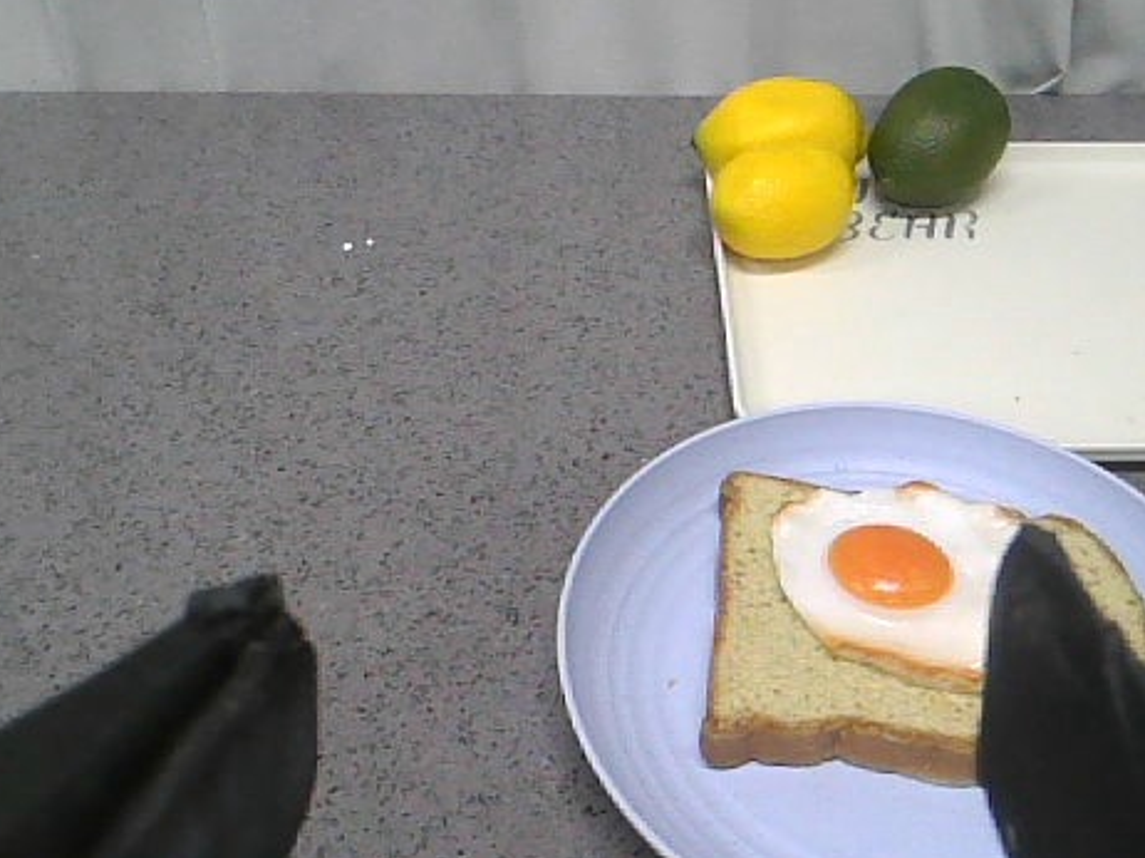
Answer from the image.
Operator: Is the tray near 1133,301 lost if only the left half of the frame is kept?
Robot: yes
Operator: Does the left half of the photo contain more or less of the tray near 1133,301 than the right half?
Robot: less
